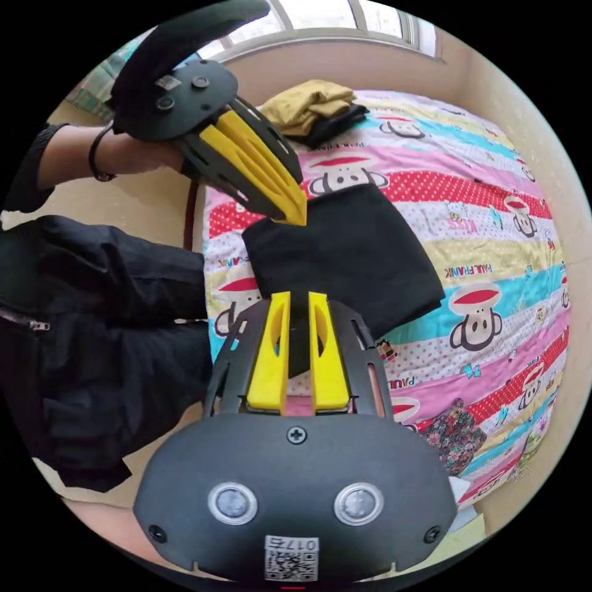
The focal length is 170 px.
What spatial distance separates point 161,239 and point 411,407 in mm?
1638

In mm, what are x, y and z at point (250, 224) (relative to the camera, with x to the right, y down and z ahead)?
(-120, -211, 431)

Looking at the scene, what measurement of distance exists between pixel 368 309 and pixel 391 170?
0.397m

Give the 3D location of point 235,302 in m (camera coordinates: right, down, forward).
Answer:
(-0.144, 0.001, 0.408)

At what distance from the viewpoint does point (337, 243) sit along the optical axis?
1.131ft

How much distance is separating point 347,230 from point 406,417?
0.467m

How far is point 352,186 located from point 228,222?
349mm

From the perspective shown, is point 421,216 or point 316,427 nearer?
point 316,427

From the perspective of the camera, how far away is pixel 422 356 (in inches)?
12.36

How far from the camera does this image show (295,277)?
356 mm

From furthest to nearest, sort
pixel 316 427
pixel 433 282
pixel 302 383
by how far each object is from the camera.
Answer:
pixel 302 383
pixel 433 282
pixel 316 427

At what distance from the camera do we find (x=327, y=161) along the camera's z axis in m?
0.391

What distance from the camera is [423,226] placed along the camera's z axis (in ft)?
1.056

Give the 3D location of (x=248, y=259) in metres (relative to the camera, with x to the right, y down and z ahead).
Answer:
(-0.114, -0.107, 0.416)

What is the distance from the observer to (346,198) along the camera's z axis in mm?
348

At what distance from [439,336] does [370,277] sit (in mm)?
220

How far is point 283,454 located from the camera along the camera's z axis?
0.040 metres

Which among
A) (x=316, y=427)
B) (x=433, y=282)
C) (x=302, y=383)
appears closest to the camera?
(x=316, y=427)

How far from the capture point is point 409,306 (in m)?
0.281

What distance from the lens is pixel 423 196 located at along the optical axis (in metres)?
0.320

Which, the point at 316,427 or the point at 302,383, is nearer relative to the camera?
the point at 316,427

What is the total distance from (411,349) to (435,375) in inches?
3.99
